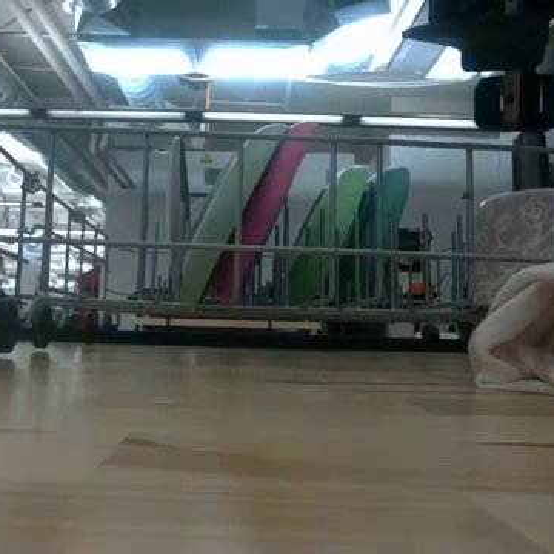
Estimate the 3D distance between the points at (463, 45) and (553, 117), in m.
0.069
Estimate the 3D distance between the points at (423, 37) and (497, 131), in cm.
9.4
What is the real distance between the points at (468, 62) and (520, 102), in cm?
4.2
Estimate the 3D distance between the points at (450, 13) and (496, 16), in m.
0.045
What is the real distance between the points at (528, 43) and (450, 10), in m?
0.096
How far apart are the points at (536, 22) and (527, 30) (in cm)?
0.6
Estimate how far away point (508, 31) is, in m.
0.279
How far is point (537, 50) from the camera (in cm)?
28.3
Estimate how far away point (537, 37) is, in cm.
28.1
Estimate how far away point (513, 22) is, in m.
0.277
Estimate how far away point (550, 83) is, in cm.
29.3
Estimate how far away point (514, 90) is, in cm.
31.9
